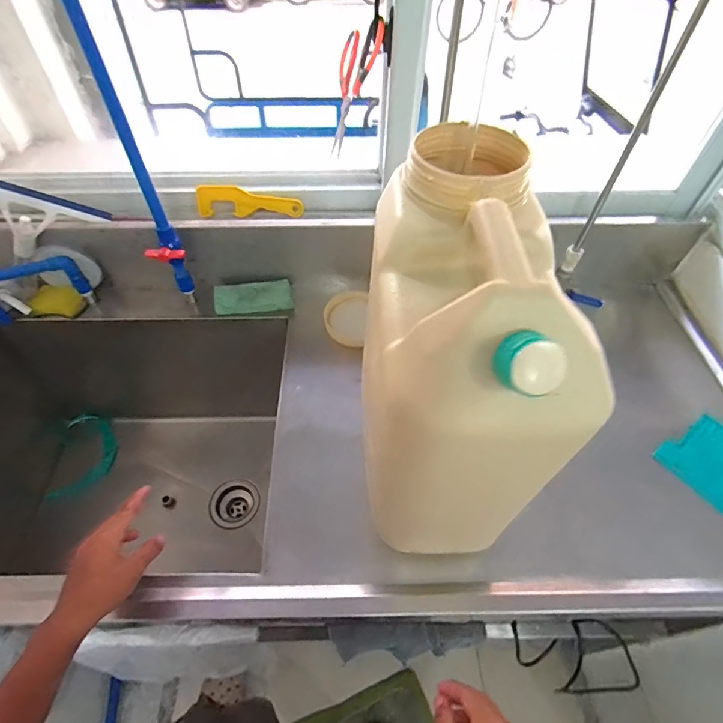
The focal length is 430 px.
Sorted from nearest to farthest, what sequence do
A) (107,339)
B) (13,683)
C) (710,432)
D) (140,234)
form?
(13,683), (710,432), (140,234), (107,339)

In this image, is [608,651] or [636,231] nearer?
[636,231]

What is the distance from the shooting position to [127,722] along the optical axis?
3.610 ft

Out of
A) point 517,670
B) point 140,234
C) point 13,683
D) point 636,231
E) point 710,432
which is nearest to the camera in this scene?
point 13,683

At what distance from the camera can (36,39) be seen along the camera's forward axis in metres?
0.908

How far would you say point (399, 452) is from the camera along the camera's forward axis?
377 mm

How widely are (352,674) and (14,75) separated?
1.717m

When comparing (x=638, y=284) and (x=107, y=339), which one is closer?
(x=638, y=284)

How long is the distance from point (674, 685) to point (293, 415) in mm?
935

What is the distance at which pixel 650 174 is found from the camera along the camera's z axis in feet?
5.461

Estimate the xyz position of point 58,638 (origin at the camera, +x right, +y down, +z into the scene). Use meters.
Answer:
(-0.284, 0.258, 0.403)

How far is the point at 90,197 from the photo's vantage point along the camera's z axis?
854 millimetres

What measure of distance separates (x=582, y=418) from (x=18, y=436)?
3.937 ft

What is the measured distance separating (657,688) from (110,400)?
1.403 metres

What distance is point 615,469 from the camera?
71.0cm

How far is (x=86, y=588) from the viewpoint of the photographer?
43.6 centimetres

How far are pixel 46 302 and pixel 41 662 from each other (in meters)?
0.673

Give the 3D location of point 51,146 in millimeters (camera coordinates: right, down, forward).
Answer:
(-761, -529, 1030)

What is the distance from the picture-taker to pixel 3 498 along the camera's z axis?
86.0 centimetres

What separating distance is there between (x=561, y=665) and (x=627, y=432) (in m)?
0.854

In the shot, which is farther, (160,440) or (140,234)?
(160,440)

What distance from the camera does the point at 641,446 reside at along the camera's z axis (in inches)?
27.65

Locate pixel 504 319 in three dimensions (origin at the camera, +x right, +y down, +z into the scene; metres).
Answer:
(0.094, -0.028, 0.285)
